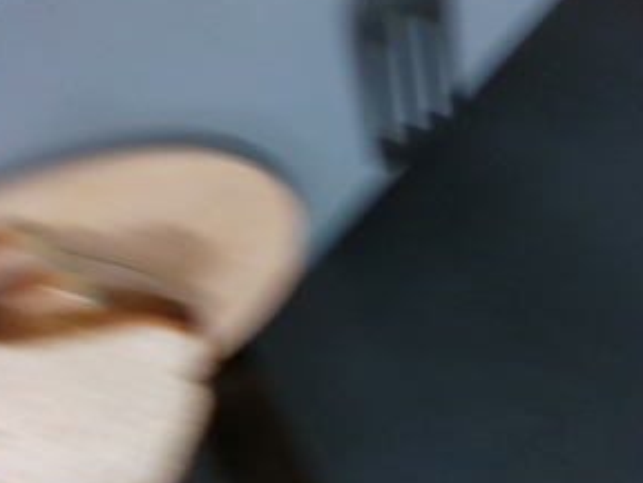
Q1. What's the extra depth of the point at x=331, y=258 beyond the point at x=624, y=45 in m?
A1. 0.067 m

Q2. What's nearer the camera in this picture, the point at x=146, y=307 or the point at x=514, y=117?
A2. the point at x=146, y=307

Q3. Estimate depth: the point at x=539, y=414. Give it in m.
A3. 0.356 m

